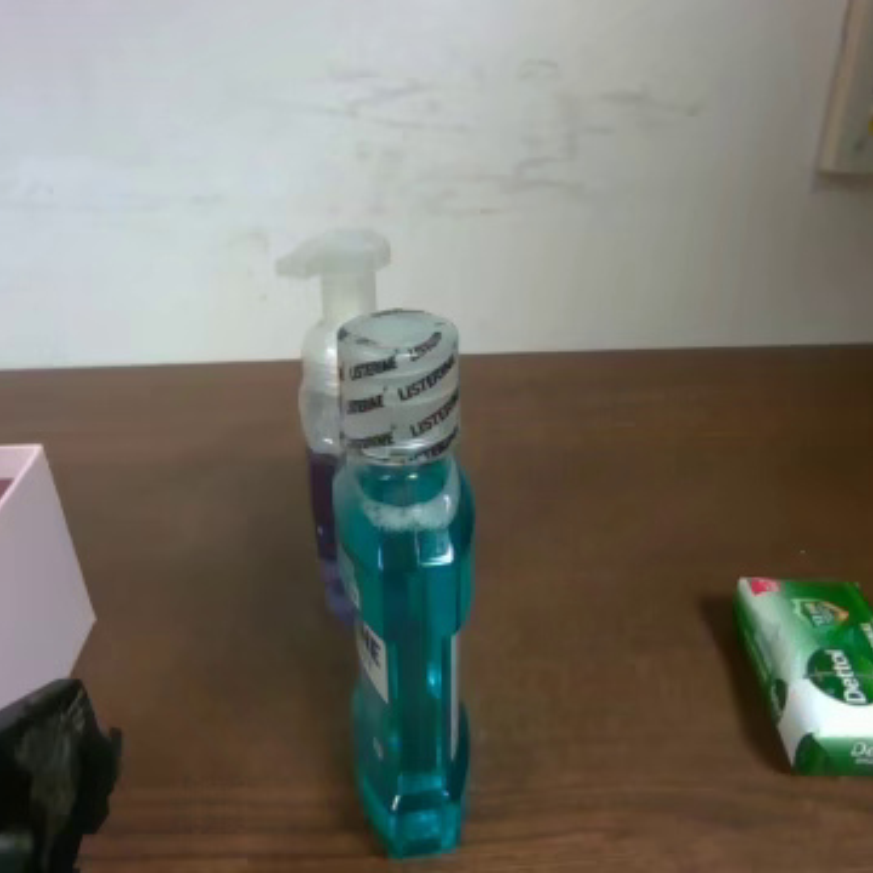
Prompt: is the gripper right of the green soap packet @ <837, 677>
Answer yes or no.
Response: no

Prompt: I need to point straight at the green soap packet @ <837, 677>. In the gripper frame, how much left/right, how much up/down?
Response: 13.4 cm right, 13.1 cm down

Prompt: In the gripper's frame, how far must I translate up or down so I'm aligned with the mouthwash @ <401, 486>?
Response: 2.6 cm down

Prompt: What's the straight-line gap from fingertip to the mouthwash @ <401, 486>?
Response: 11.3 cm

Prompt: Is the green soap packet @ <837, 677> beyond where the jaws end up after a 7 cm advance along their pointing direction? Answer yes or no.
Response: yes

